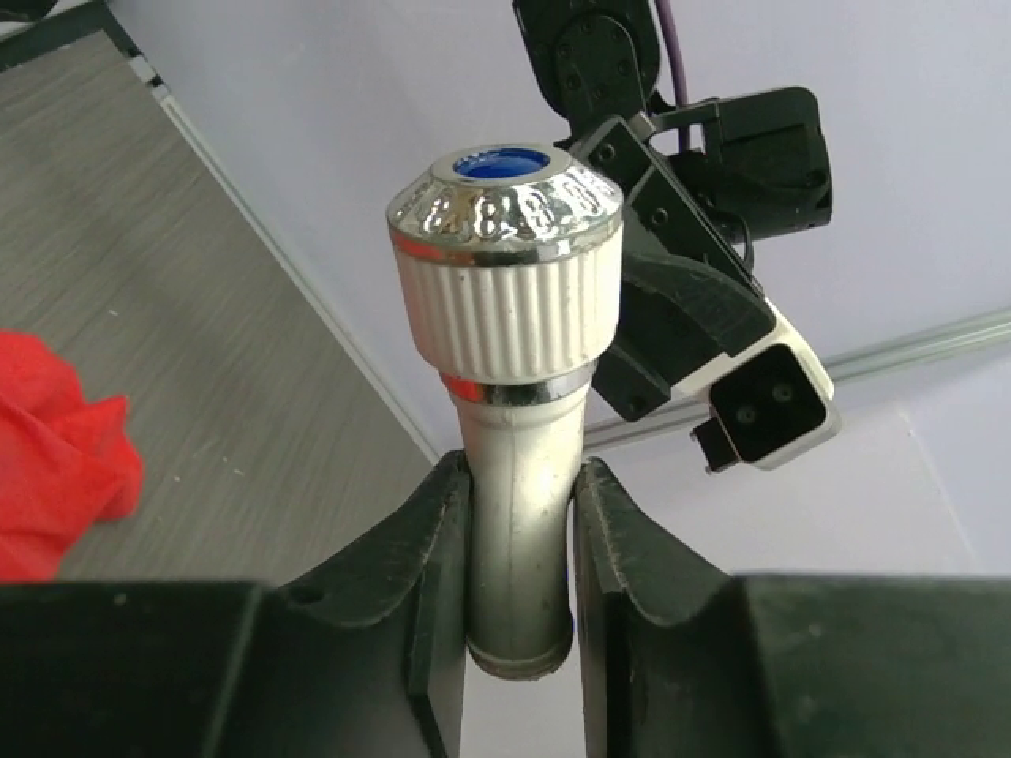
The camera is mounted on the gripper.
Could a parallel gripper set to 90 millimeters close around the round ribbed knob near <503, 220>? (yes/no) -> yes
